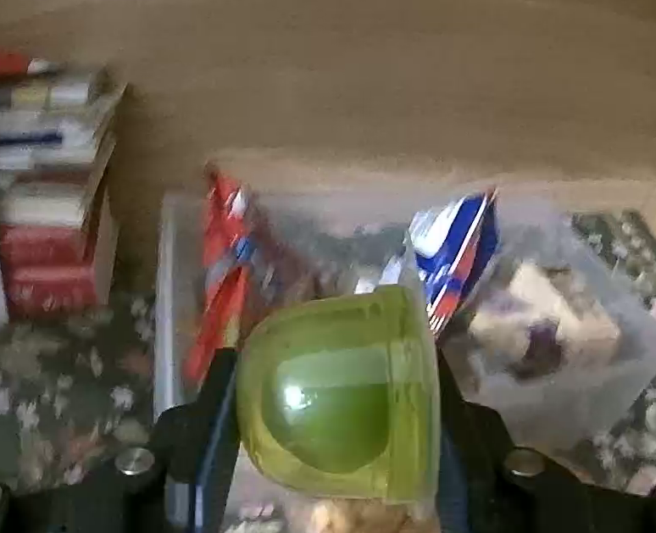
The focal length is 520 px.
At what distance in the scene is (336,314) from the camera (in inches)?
4.29

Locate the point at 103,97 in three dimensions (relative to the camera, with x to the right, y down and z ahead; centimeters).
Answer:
(-13.2, -9.7, 27.4)

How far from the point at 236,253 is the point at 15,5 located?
0.755ft

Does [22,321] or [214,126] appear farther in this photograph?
[214,126]

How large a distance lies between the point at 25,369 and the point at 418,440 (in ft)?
0.69

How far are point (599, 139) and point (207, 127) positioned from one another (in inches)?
13.28

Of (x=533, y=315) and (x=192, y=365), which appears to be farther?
(x=533, y=315)

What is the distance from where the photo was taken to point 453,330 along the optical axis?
0.850 ft

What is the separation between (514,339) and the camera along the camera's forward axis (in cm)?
25.0

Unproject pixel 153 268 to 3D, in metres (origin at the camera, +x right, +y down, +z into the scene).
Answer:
(-0.122, 0.002, 0.353)

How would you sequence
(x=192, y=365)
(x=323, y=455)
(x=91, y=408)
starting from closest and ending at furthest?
(x=323, y=455), (x=192, y=365), (x=91, y=408)

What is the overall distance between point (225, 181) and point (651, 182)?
0.46 metres

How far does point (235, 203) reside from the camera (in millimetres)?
203

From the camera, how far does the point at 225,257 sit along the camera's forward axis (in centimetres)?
19.7

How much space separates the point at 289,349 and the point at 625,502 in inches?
2.72

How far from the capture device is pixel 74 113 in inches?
9.38

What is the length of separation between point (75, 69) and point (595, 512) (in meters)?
0.33

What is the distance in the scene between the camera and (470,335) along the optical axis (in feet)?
0.84

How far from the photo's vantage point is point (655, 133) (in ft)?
1.39

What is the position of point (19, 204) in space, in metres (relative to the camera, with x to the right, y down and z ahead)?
(-0.162, -0.030, 0.239)

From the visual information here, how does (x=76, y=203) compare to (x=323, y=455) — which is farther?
(x=76, y=203)

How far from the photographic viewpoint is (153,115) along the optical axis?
1.064ft

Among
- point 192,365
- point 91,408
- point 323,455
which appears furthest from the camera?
point 91,408
